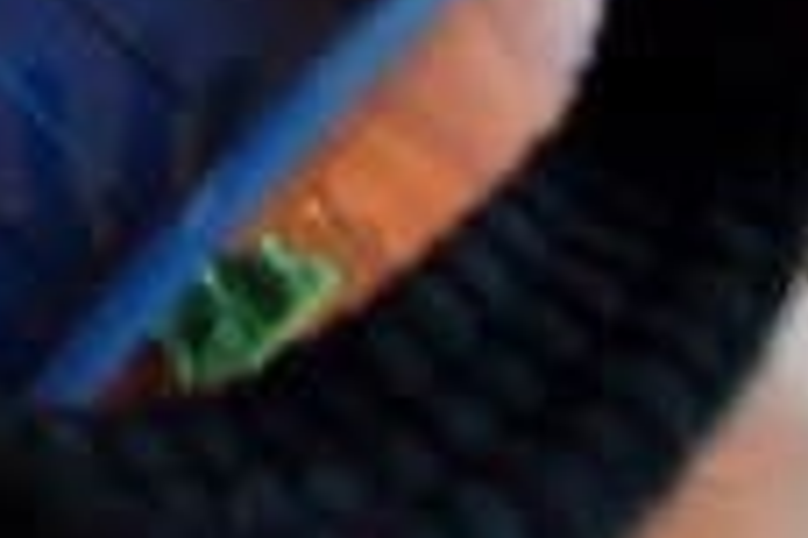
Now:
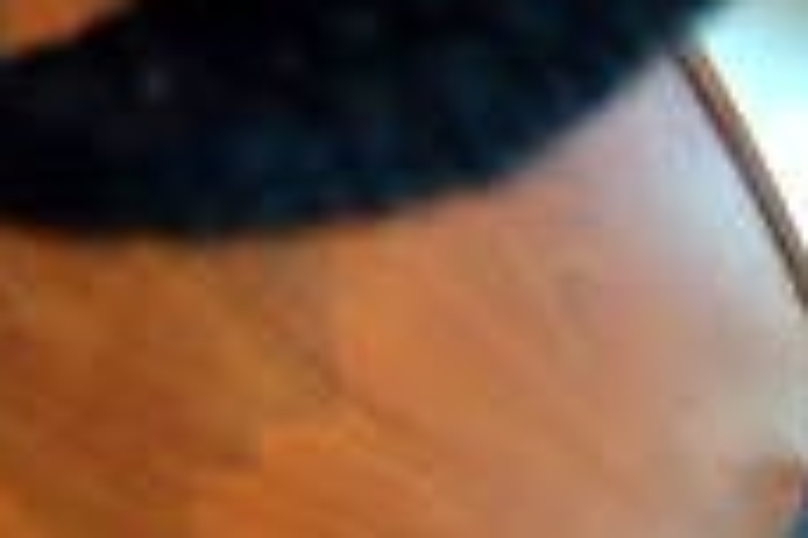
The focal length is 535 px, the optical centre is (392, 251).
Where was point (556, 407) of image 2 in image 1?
out of view
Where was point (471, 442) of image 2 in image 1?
out of view
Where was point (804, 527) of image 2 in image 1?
out of view
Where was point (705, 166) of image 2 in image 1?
out of view
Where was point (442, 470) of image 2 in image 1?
out of view
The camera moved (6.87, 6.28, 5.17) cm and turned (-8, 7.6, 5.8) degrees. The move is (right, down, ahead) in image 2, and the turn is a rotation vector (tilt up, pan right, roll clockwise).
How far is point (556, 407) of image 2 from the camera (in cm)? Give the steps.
Same point in image 1: out of view, so can't triangulate
Depth by eye ≈ 26.6 cm
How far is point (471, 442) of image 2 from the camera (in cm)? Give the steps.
Same point in image 1: out of view, so can't triangulate
Depth by eye ≈ 25.0 cm
